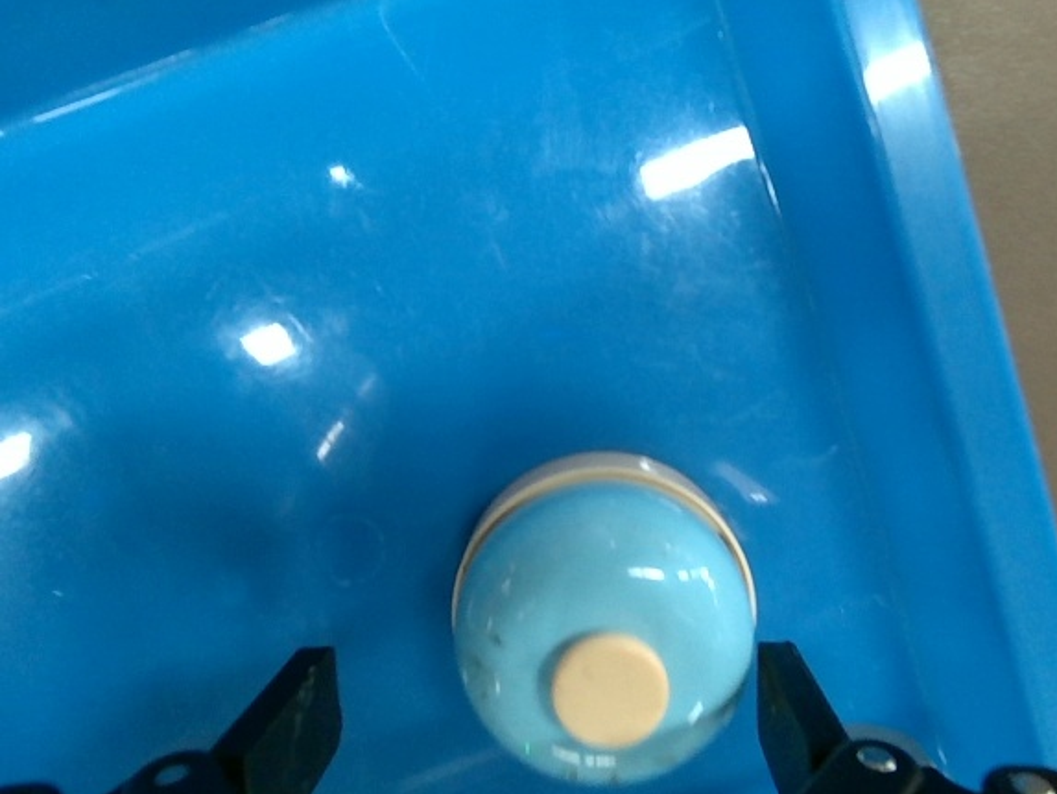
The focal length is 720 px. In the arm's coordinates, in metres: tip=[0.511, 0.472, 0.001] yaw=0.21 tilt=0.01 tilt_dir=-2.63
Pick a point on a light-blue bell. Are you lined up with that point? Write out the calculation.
Light-blue bell: pixel (605, 643)
Spot straight below the gripper: (547, 658)
Error right in the image ≈ 0.013 m
Error up in the image ≈ 0.022 m
Image right, in the arm's axes = (cos(yaw), sin(yaw)) = (cos(0.21), sin(0.21)) = (0.978, 0.208)
Image up, in the arm's axes = (-sin(yaw), cos(yaw)) = (-0.208, 0.978)
Move = error right × image right + error up × image up = 0.013 × (0.978, 0.208) + 0.022 × (-0.208, 0.978) = (0.008, 0.024) m
New position = tip + move = (0.511, 0.472) + (0.008, 0.024) = (0.519, 0.496) m
Distance to move = √(0.008² + 0.024²) = 0.025 m
Lined up (within 0.02 m)? 0.025 ≥ 0.02, so no
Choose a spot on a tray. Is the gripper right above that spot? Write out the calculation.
Tray: pixel (463, 229)
Spot straight below the gripper: (547, 658)
Error right in the image ≈ -0.015 m
Error up in the image ≈ 0.096 m
Image right, in the arm's axes = (cos(yaw), sin(yaw)) = (cos(0.21), sin(0.21)) = (0.978, 0.208)
Image up, in the arm's axes = (-sin(yaw), cos(yaw)) = (-0.208, 0.978)
Move = error right × image right + error up × image up = -0.015 × (0.978, 0.208) + 0.096 × (-0.208, 0.978) = (-0.035, 0.091) m
New position = tip + move = (0.511, 0.472) + (-0.035, 0.091) = (0.476, 0.563) m
Distance to move = √((-0.035)² + 0.091²) = 0.097 m
Lined up (within 0.02 m)? 0.097 ≥ 0.02, so no
